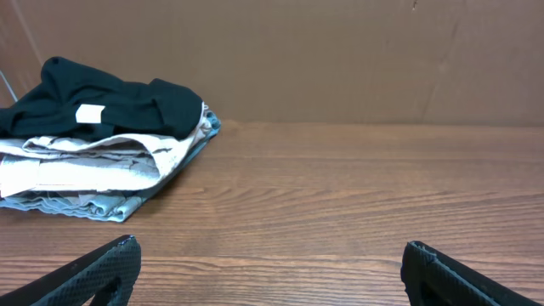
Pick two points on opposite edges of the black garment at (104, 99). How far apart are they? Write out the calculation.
Actual span ≈ 26.1 cm
Edge pixels: (23, 97), (202, 103)
Span in pixels = √((202 − 23)² + (103 − 97)²) = 179 px
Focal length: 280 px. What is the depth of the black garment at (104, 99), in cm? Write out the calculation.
Distance from the camera = focal length × actual span / span in pixels = 280 × 26.1 / 179 = 40.8 cm
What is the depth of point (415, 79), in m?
0.59
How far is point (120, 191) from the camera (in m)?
0.34
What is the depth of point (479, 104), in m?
0.63
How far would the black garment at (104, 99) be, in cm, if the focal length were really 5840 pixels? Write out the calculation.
Distance from the camera = focal length × actual span / span in pixels = 5840 × 26.1 / 179 = 851.5 cm
